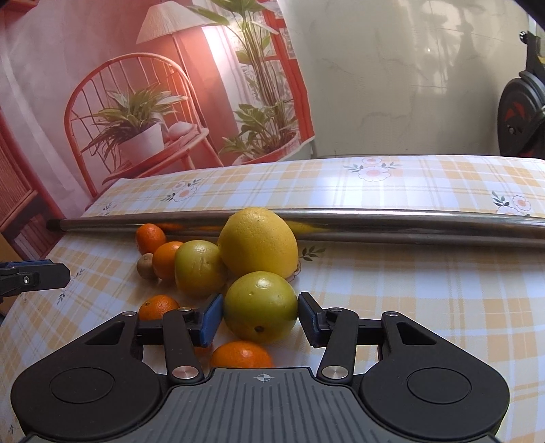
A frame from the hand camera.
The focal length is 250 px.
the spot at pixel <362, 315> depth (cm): 16
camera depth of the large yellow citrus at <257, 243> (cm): 17
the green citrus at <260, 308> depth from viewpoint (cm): 12
